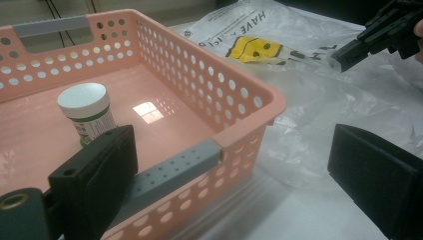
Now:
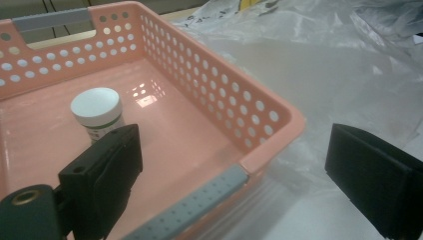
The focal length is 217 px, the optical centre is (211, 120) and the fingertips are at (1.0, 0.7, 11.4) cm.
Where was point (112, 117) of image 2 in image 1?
[98, 109]
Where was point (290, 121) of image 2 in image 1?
[272, 102]
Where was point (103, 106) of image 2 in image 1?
[89, 98]
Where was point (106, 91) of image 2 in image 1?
[94, 85]
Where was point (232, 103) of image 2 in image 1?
[220, 95]
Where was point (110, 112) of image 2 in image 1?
[96, 103]
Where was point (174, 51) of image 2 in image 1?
[165, 51]
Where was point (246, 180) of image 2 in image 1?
[221, 155]
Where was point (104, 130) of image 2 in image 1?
[90, 123]
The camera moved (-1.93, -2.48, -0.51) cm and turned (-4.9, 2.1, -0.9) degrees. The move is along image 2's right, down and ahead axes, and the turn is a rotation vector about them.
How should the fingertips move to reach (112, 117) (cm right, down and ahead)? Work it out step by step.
Match in image 1: (98, 109)
Lens distortion: small
Corrected for the turn = (98, 109) rotated by (4.9, -2.1, 0.9) degrees = (87, 88)
Disparity in y = 88 − 117 = -29 px
Pixels from centre = 88 − 120 = -32 px
Depth = (focal length × move down − pixels from centre × move ahead) ÷ disparity = (217 × (-2.48) − (-32) × (-0.51)) ÷ (-29) = (-538.16 − 16.32) ÷ (-29) = -554.48 ÷ (-29) = 19.1 cm
Right of the camera = (x − centre x) × depth ÷ focal length = (112 − 211) × 19.1 ÷ 217 = -8.7 cm
Down from the camera = (y − centre y) × depth ÷ focal length = (117 − 120) × 19.1 ÷ 217 = -0.3 cm
Offset = (right, down, depth) − fingertips = (-8.7, -0.3, 19.1) − (1.0, 0.7, 11.4) = (-9.7, -1.0, 7.7) cm
Would the fingertips close on that exact spot? no
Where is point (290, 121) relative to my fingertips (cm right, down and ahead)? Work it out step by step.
Match in image 1: (272, 102)
Lens distortion: small
Corrected for the turn = (272, 102) rotated by (4.9, -2.1, 0.9) degrees = (265, 84)
Disparity in y = 84 − 121 = -37 px
Pixels from centre = 84 − 120 = -36 px
Depth = (focal length × move down − pixels from centre × move ahead) ÷ disparity = (217 × (-2.48) − (-36) × (-0.51)) ÷ (-37) = (-538.16 − 18.36) ÷ (-37) = -556.52 ÷ (-37) = 15.0 cm
Right of the camera = (x − centre x) × depth ÷ focal length = (290 − 211) × 15.0 ÷ 217 = 5.5 cm
Down from the camera = (y − centre y) × depth ÷ focal length = (121 − 120) × 15.0 ÷ 217 = 0.1 cm
Offset = (right, down, depth) − fingertips = (5.5, 0.1, 15.0) − (1.0, 0.7, 11.4) = (4.5, -0.6, 3.6) cm
Would the fingertips close on that exact spot? no
